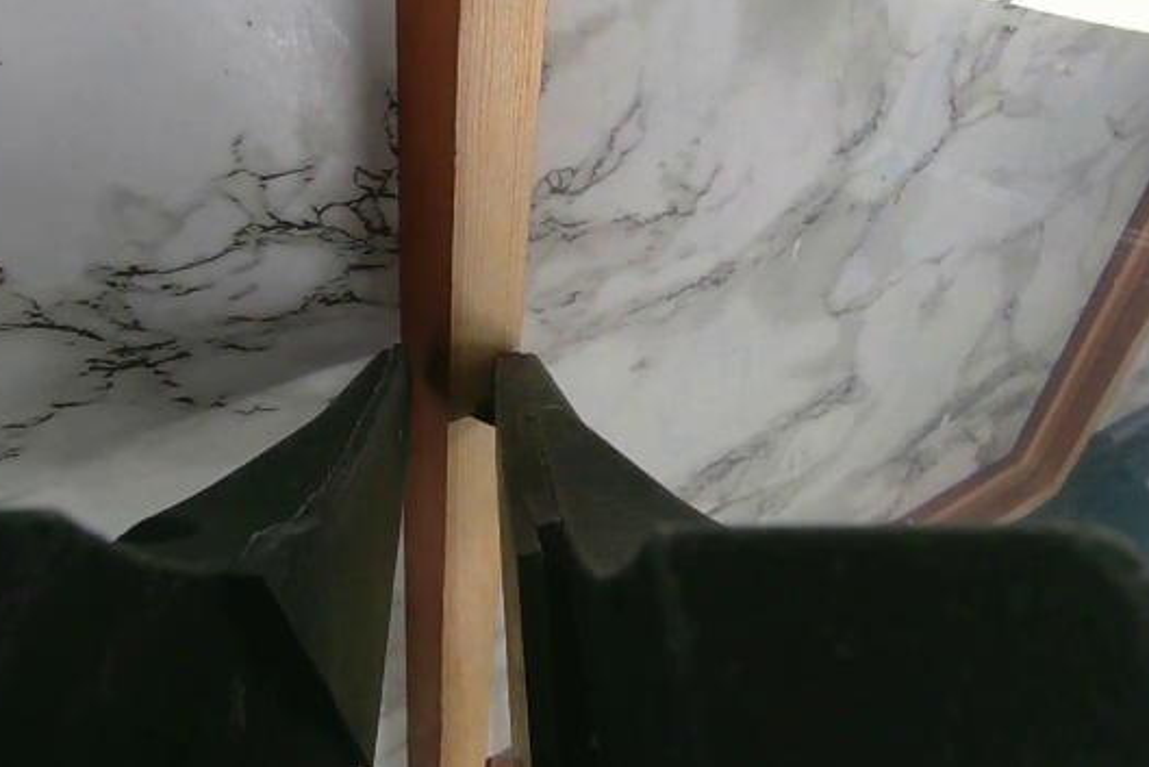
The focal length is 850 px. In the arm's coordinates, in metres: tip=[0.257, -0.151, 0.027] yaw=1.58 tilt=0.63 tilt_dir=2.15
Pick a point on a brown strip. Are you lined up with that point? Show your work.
Brown strip: pixel (1132, 290)
Going straight down, the gripper lands at: (458, 374)
Error right in the picture ≈ 0.334 m
Error up in the picture ≈ -0.102 m, ignoring height (the point only appears above the landing spot because of the viewpoint)
Picture right, in the arm's axes = (cos(yaw), sin(yaw)) = (cos(1.58), sin(1.58)) = (-0.009, 1.000)
Picture up, in the arm's axes = (-sin(yaw), cos(yaw)) = (-1.000, -0.009)
Move = error right × picture right + error up × picture up = 0.334 × (-0.009, 1.000) + (-0.102) × (-1.000, -0.009) = (0.099, 0.335) m
Target = tip + move = (0.257, -0.151) + (0.099, 0.335) = (0.356, 0.184) m
Distance to move = √(0.099² + 0.335²) = 0.349 m
Lined up (within 0.02 m)? 0.349 ≥ 0.02, so no
